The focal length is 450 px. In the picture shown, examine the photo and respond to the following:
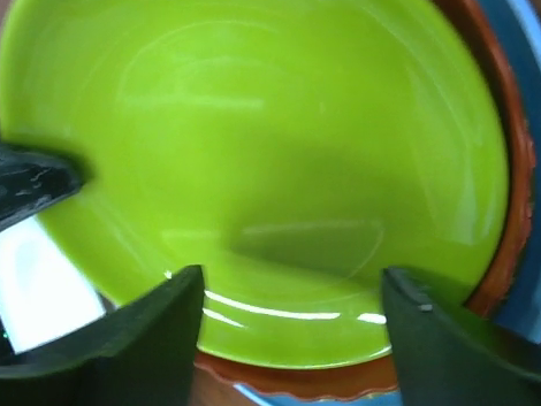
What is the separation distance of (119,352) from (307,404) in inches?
4.78

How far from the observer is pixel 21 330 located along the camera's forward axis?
1.151 feet

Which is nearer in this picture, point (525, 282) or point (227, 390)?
point (525, 282)

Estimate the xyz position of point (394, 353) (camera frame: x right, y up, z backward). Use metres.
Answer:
(0.037, -0.045, -0.130)

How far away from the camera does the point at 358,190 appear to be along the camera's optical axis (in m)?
0.132

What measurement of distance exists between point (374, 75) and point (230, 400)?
218mm

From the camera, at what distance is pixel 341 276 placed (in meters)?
0.149

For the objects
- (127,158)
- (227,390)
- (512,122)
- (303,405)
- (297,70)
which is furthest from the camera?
(227,390)

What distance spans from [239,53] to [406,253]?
7.4cm

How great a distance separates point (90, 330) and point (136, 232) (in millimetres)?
84

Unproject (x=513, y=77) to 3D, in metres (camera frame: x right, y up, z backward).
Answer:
(0.052, 0.027, -0.095)

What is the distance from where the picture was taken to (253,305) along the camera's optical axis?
0.171 m

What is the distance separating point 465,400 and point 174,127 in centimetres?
11.5

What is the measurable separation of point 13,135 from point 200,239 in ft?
0.225

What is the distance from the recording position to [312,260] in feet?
0.500

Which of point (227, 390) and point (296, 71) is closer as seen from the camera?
point (296, 71)

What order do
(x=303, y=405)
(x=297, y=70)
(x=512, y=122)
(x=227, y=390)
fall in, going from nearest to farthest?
(x=512, y=122) → (x=297, y=70) → (x=303, y=405) → (x=227, y=390)

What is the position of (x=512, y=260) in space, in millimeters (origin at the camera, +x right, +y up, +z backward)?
(58, -14, -104)

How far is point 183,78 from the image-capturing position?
139mm

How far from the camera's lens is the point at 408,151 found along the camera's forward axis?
11.6cm

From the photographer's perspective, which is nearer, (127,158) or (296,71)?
(296,71)

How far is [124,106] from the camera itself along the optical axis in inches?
5.77

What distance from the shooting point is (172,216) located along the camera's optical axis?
0.553 feet
